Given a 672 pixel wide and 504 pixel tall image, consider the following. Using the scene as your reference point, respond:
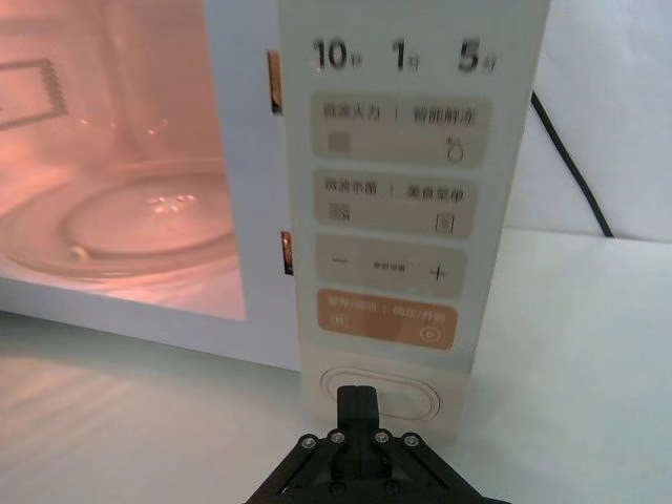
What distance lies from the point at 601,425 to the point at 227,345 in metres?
0.221

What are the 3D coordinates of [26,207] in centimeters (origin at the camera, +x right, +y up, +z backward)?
(-28.2, 4.6, -37.0)

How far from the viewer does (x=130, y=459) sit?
8.63 inches

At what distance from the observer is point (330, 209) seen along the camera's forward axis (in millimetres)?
158

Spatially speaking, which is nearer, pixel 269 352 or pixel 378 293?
pixel 378 293

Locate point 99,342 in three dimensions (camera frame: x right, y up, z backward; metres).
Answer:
(-0.174, -0.061, -0.297)

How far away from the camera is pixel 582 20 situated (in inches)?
13.54

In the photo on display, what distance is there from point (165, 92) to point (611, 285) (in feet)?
1.612

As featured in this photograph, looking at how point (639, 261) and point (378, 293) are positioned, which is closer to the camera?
point (378, 293)

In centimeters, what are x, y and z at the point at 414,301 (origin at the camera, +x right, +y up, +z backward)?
(3.1, -1.8, -16.9)

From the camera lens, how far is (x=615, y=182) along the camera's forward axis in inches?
15.98

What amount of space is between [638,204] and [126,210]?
0.493 metres

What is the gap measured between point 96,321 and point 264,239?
168 mm

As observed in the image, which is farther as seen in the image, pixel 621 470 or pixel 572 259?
pixel 572 259

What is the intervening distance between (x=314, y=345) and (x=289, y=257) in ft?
0.151

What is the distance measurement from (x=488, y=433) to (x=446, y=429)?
4.6cm

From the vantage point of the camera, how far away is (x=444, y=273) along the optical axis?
15.9 cm

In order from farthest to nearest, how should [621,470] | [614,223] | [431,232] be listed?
1. [614,223]
2. [621,470]
3. [431,232]

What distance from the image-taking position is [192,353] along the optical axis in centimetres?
28.7

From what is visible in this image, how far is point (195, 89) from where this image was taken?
1.472ft

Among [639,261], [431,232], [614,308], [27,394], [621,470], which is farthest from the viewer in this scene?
[639,261]

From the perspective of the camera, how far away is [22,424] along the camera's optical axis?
0.781 ft

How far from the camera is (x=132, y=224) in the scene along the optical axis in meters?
0.345
